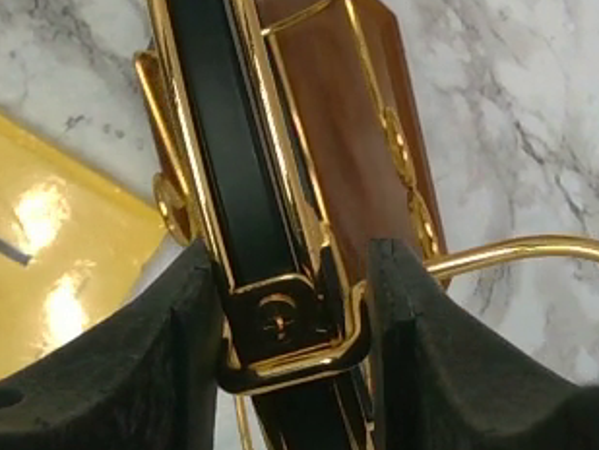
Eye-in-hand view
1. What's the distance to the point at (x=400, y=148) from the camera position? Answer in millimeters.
Maybe 412 mm.
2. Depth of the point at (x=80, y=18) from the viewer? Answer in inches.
Looks like 15.6 in.
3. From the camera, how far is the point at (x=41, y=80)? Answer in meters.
Roughly 0.401 m.
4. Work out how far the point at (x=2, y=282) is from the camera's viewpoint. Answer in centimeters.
40.8 cm.
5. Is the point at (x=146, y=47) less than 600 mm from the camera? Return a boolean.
true
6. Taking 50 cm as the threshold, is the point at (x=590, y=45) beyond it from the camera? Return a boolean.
false
